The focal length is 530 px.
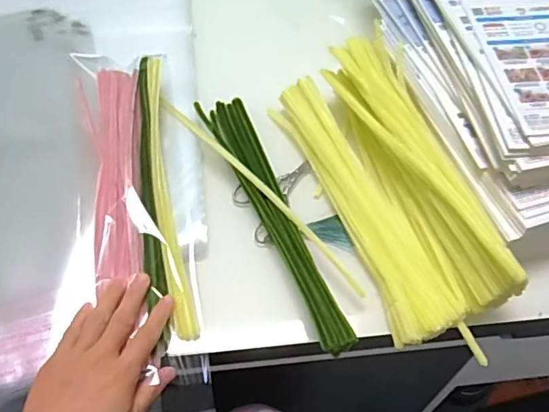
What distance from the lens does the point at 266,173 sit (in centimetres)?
52.2

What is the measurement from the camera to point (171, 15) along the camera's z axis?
0.696 metres

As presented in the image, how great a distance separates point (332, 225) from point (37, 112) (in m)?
0.329

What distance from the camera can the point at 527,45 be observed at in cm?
51.0

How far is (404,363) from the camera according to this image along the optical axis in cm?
82.8

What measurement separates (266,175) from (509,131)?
0.218 m

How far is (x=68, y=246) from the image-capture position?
51.8 cm

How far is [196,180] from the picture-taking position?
1.729ft

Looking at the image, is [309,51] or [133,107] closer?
[133,107]

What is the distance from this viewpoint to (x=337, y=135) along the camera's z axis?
0.548m

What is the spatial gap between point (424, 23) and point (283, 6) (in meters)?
0.228

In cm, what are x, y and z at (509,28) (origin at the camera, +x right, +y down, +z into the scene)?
(22.5, -16.5, 52.2)

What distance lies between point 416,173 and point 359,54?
0.497ft

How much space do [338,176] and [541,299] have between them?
0.218 meters

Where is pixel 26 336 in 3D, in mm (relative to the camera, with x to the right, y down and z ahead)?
(-199, 107, 426)

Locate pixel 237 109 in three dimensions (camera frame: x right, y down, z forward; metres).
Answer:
(-0.038, -0.099, 0.584)

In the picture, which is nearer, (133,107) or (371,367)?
(133,107)

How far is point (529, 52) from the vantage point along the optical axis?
504 mm

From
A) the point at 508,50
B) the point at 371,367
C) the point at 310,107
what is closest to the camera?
the point at 508,50

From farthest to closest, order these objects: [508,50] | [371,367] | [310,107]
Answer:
[371,367] > [310,107] > [508,50]

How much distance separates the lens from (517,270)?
0.397 metres

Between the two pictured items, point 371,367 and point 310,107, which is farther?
point 371,367

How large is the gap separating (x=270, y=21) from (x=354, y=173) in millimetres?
285
